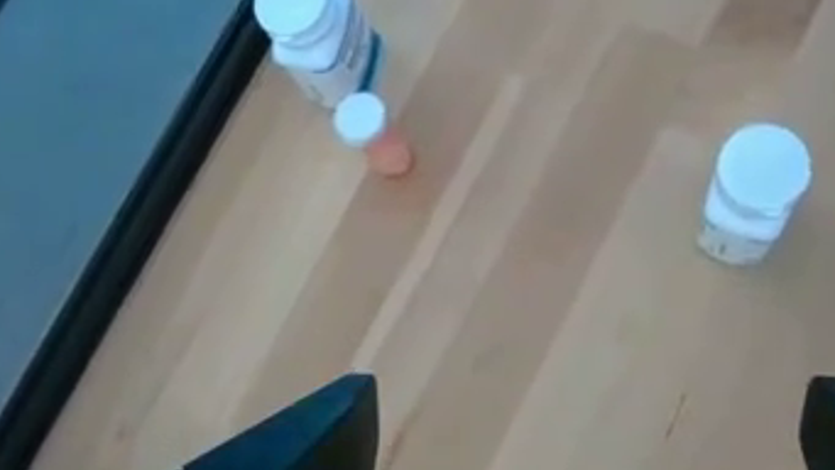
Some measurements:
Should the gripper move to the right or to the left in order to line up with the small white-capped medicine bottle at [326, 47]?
Left

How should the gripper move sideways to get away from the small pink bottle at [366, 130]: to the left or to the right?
Right

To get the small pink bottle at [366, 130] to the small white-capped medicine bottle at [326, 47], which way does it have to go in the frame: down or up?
Up

